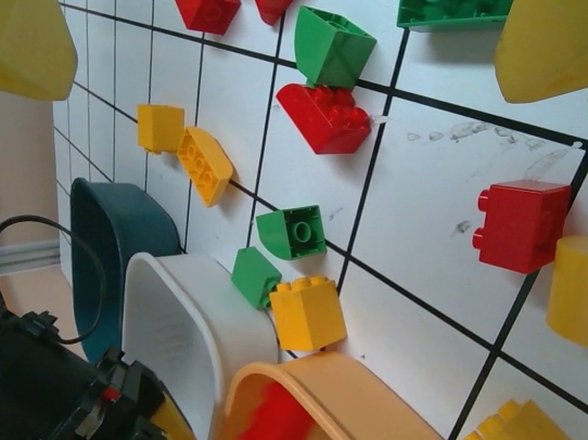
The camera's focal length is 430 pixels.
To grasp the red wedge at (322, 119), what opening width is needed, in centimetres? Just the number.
3.7

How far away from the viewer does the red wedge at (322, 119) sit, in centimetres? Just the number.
22.5

